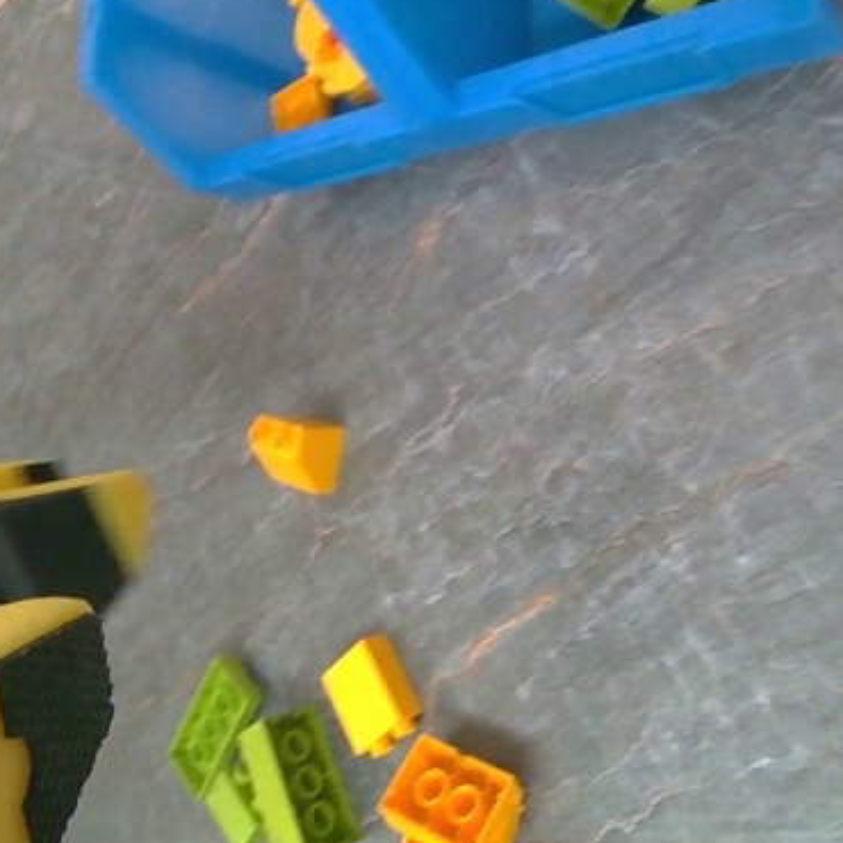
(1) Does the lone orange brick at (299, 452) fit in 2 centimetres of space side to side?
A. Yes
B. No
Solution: B
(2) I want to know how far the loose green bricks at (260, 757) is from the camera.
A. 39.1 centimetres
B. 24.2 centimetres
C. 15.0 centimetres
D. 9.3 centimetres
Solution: A
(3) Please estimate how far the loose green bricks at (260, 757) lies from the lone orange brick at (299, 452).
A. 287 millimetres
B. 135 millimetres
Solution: B
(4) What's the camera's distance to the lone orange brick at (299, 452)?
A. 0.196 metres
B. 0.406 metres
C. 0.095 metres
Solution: B
